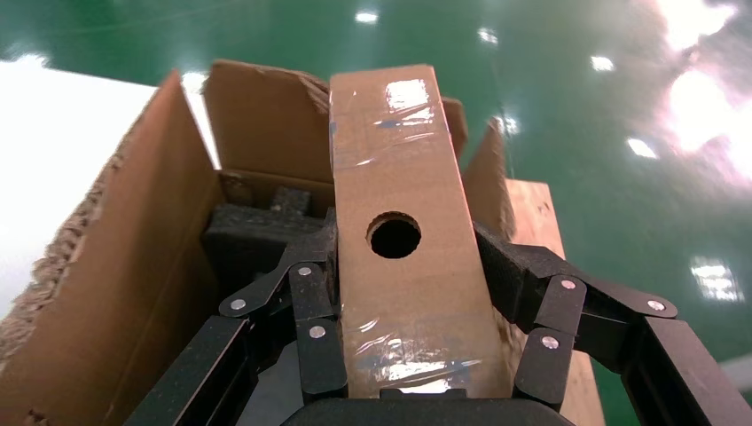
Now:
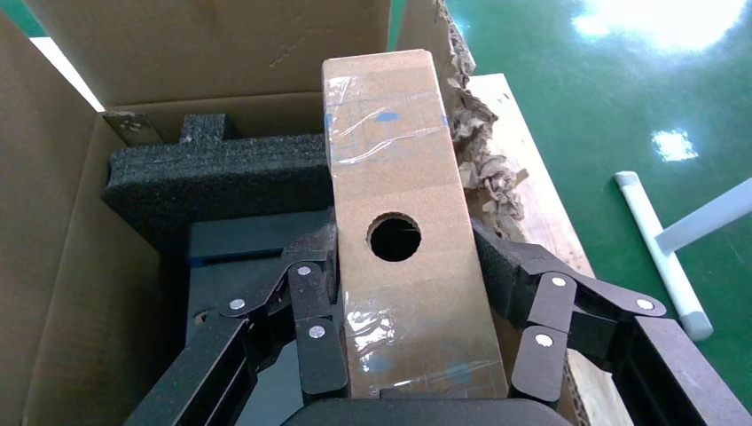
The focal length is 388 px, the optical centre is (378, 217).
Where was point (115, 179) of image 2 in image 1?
[215, 227]
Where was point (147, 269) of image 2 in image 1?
[209, 300]
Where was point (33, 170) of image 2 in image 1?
[168, 214]
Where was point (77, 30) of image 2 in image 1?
[228, 118]
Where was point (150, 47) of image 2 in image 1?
[273, 138]
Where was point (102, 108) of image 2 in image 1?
[219, 168]
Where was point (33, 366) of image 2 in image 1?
[123, 367]
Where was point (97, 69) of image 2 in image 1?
[229, 144]
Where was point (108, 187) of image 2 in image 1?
[207, 232]
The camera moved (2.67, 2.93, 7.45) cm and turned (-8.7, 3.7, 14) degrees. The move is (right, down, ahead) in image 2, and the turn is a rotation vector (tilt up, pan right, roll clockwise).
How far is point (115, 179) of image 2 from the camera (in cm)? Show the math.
Match in image 1: (215, 227)
Lens distortion: small
With the camera's turn undone = (215, 227) rotated by (8.7, -3.7, -14) degrees = (185, 211)
Disparity in x = 185 − 115 = 70 px
Pixels from centre = 185 − 378 = -193 px
Depth = (focal length × move right − pixels from centre × move ahead) / disparity = (388 × 2.67 − (-193) × 7.45) / 70 = (1035.96 − (-1437.85)) / 70 = 2473.81 / 70 = 35.3 cm
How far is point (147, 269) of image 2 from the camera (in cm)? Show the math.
Match in image 1: (209, 300)
Lens distortion: small
With the camera's turn undone = (209, 300) rotated by (8.7, -3.7, -14) degrees = (202, 283)
Disparity in x = 202 − 147 = 55 px
Pixels from centre = 202 − 378 = -176 px
Depth = (focal length × move right − pixels from centre × move ahead) / disparity = (388 × 2.67 − (-176) × 7.45) / 55 = (1035.96 − (-1311.2)) / 55 = 2347.16 / 55 = 42.7 cm
